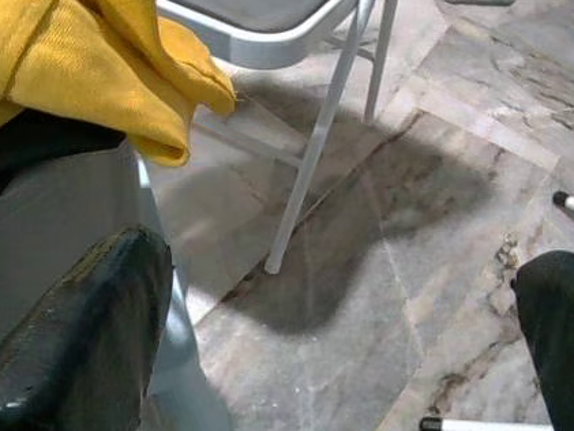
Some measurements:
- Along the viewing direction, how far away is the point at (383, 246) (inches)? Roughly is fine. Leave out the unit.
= 37
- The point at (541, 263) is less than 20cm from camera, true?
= Yes.
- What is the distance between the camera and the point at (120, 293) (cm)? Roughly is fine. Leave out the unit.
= 8
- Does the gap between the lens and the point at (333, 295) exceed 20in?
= Yes.
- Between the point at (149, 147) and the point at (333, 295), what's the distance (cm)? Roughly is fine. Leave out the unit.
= 66
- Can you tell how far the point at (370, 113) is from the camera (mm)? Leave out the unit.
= 1082
